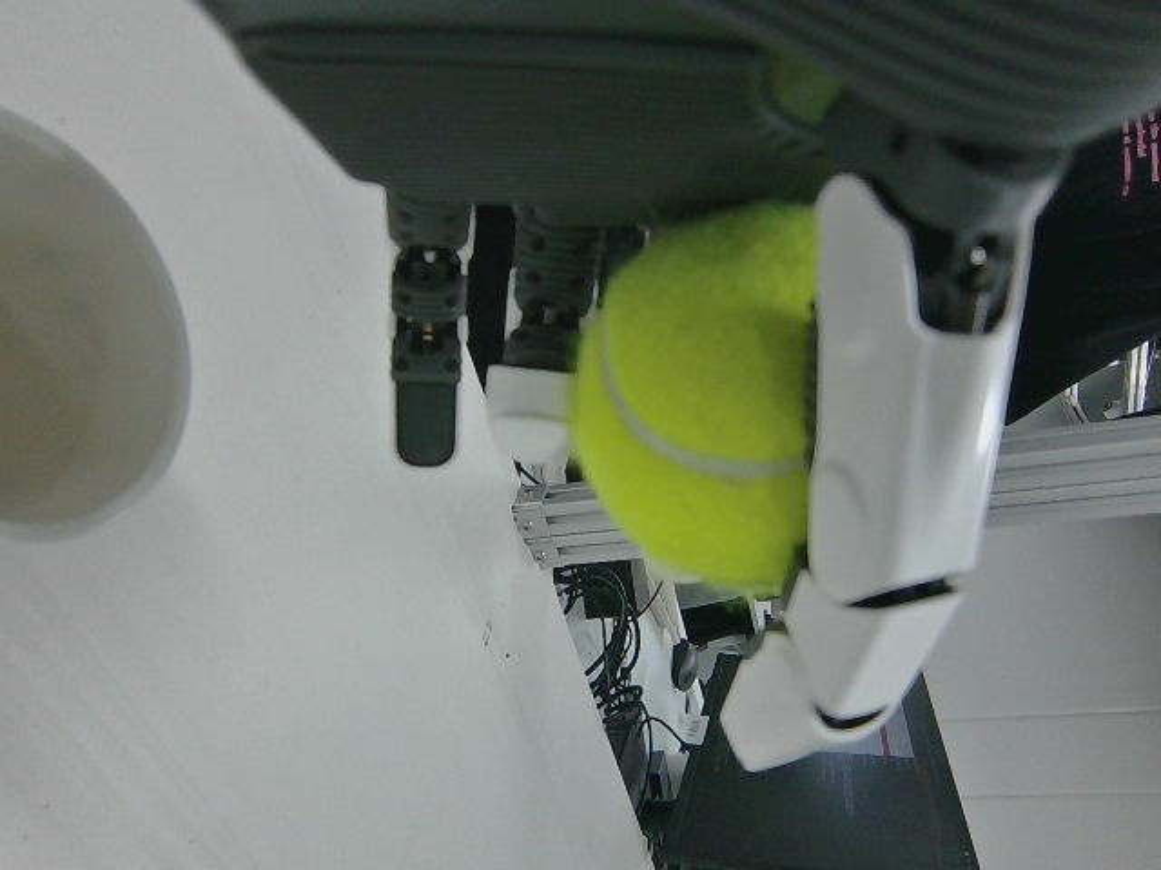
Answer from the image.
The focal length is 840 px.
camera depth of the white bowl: 22.5 centimetres
